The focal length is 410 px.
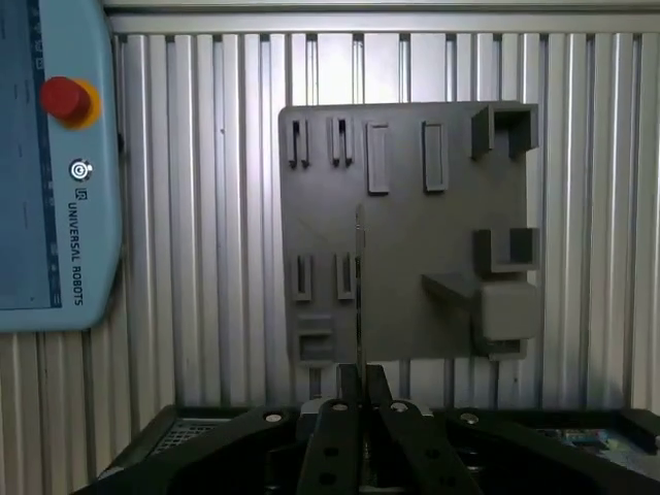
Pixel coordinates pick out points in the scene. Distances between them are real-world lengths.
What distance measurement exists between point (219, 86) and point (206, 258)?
14.8 cm

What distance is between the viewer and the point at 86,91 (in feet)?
0.992

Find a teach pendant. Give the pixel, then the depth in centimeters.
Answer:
(52, 206), 30.9 centimeters

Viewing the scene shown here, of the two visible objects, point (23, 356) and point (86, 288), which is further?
point (23, 356)

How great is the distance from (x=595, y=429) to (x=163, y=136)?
0.441 m

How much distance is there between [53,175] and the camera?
1.004 feet

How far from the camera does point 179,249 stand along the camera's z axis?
13.69 inches

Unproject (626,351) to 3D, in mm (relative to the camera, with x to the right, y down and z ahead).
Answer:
(264, 88, 357)

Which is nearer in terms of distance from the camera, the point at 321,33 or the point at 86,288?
the point at 86,288

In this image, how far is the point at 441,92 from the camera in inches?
13.57

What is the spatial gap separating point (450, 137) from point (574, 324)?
19.8 cm

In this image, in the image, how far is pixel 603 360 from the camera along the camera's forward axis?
0.357 metres

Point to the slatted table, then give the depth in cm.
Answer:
(207,259), 34.8 cm

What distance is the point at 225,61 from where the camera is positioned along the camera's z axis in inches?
13.49

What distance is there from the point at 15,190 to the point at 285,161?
0.684 feet

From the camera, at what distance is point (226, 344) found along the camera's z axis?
352 mm

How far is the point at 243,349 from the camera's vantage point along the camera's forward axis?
352mm

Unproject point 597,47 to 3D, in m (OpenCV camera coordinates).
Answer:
(0.231, -0.176, 0.346)
